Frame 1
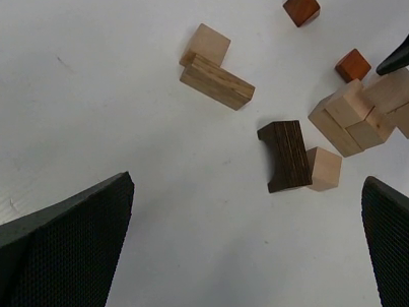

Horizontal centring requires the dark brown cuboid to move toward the left.
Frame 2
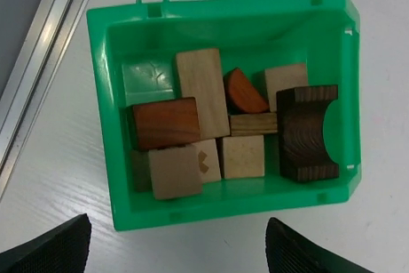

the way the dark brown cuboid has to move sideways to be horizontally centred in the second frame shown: left.
